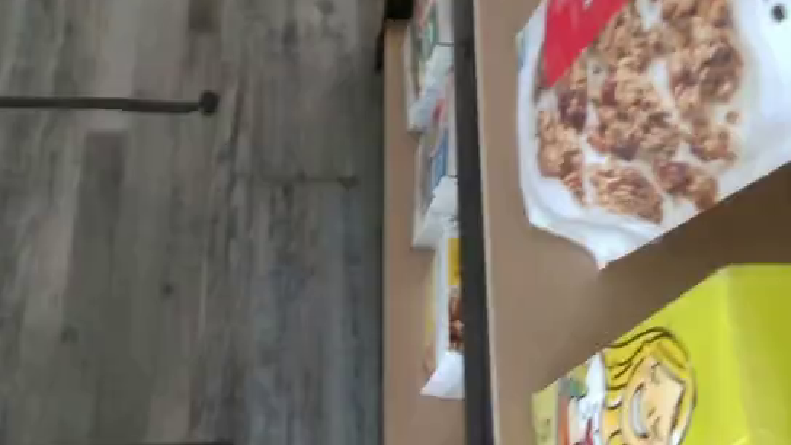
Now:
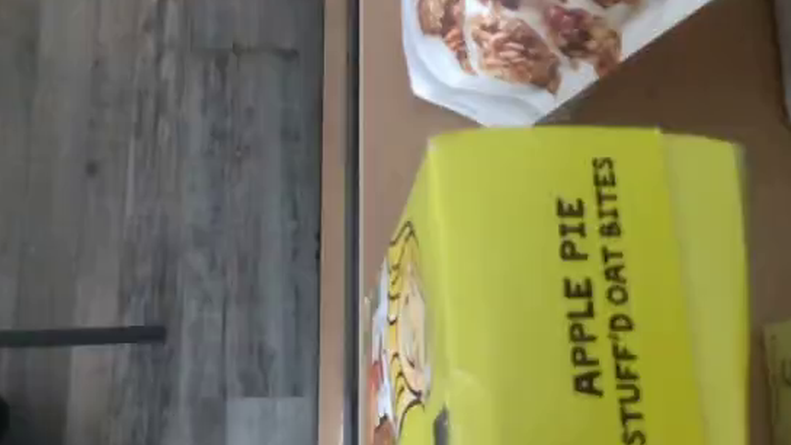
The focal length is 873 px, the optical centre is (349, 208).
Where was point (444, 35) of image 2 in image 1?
[562, 178]
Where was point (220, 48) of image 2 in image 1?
[286, 177]
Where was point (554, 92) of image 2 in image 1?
[658, 222]
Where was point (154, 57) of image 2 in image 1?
[226, 186]
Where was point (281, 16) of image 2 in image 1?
[342, 149]
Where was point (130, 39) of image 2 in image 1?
[204, 171]
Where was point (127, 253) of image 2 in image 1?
[198, 370]
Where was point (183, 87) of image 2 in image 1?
[253, 214]
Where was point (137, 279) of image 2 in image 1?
[208, 396]
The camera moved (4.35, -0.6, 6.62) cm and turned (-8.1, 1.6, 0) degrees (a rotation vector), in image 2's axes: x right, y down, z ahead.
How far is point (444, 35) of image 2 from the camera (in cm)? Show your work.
Match in image 1: (562, 178)
Lens distortion: small
With the camera's turn undone = (562, 178) rotated by (8.1, -1.6, 0) degrees = (539, 54)
Shift in x = 539 − 444 = 95 px
Pixels from centre = 539 − 349 = 190 px
Depth = (focal length × move right − pixels from centre × move ahead) ÷ shift = (873 × 4.35 − 190 × 6.62) ÷ 95 = (3797.55 − 1257.8) ÷ 95 = 2539.75 ÷ 95 = 26.7 cm
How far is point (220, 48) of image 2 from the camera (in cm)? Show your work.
Match in image 1: (286, 177)
Lens distortion: small
With the camera's turn undone = (286, 177) rotated by (8.1, -1.6, 0) degrees = (260, 52)
Shift in x = 260 − 220 = 40 px
Pixels from centre = 260 − 349 = -89 px
Depth = (focal length × move right − pixels from centre × move ahead) ÷ shift = (873 × 4.35 − (-89) × 6.62) ÷ 40 = (3797.55 − (-589.18)) ÷ 40 = 4386.73 ÷ 40 = 109.7 cm
